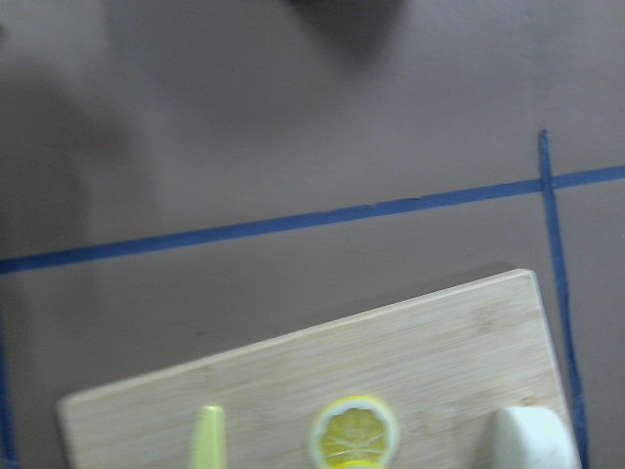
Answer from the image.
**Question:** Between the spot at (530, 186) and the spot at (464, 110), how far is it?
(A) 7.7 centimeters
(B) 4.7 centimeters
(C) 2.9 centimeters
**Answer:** A

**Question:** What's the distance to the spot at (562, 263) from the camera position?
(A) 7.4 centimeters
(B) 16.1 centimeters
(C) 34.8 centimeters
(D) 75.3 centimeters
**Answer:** C

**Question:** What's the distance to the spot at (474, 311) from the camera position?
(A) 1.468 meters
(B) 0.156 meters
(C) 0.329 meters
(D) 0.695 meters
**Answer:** C

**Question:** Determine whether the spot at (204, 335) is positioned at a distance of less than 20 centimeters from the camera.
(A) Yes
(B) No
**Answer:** B

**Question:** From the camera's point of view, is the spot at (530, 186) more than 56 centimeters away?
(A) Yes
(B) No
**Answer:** B

